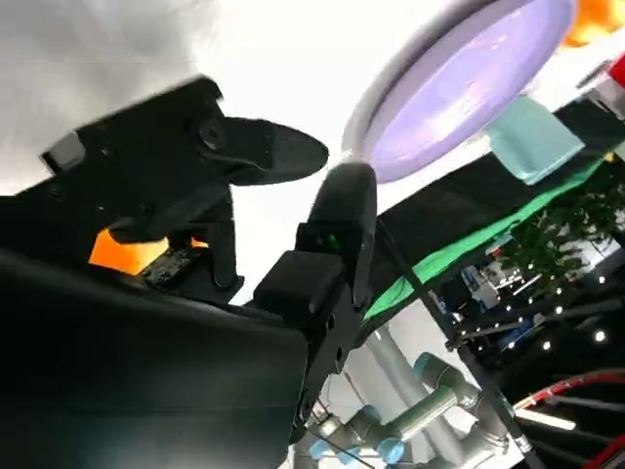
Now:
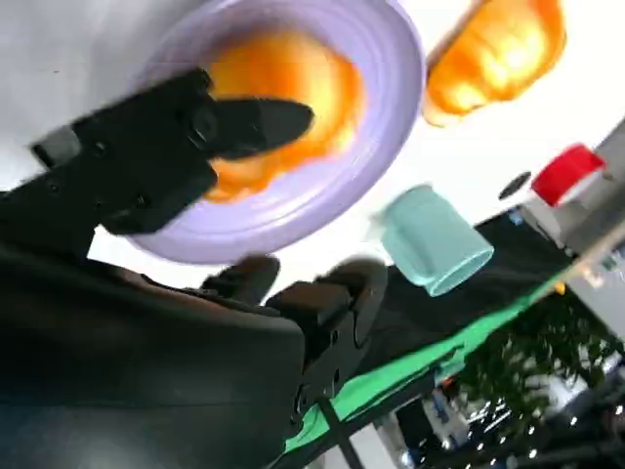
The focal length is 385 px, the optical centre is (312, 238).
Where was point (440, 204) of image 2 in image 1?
[539, 111]
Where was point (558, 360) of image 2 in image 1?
[593, 225]
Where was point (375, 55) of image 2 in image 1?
[534, 21]
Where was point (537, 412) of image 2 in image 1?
[569, 274]
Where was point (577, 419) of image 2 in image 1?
[605, 277]
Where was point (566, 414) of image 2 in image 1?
[596, 274]
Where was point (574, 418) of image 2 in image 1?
[602, 277]
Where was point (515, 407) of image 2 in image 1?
[546, 271]
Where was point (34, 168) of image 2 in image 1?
[325, 140]
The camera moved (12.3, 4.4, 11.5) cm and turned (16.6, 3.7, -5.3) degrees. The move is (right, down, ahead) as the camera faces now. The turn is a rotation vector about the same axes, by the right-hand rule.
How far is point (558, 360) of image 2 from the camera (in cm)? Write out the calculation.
In image 1: (593, 225)
Lens distortion: small
Corrected for the turn = (593, 225) rotated by (-16.6, -3.7, 5.3) degrees = (562, 362)
Shift in x = 562 - 558 = 4 px, too small to triangulate
Depth by eye ~ 350.1 cm
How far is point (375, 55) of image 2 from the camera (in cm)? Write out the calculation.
In image 1: (534, 21)
Lens distortion: small
Corrected for the turn = (534, 21) rotated by (-16.6, -3.7, 5.3) degrees = (494, 172)
Shift in x = 494 - 375 = 119 px
Pixels from centre = 494 - 312 = 182 px
Depth = (focal length * move right - pixels from centre * move ahead) / shift = (385 * 12.3 - 182 * 11.5) / 119 = (4735.5 - 2093) / 119 = 2642.5 / 119 = 22.2 cm
